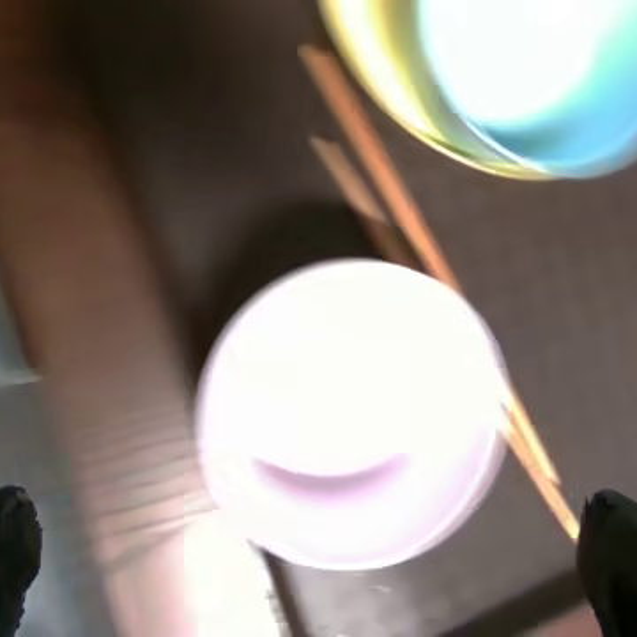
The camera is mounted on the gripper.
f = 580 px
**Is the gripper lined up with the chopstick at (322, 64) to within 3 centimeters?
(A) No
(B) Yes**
A

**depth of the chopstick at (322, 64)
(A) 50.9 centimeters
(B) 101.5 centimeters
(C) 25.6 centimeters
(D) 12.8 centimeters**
C

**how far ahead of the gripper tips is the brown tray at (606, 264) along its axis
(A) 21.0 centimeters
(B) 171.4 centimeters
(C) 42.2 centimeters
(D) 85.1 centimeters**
A

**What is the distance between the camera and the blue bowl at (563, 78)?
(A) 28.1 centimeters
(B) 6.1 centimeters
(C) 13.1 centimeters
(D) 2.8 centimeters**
A

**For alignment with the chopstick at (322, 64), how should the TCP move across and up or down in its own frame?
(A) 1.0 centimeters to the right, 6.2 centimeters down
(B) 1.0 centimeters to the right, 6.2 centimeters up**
B

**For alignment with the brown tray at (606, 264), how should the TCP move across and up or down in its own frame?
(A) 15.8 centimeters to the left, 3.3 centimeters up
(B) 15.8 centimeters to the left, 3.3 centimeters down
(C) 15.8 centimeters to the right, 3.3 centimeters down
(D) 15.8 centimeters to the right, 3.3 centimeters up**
C

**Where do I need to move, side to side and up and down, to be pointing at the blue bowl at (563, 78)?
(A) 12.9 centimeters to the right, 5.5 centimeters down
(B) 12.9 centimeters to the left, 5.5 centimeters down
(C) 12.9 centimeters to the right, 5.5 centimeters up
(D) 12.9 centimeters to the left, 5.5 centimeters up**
C

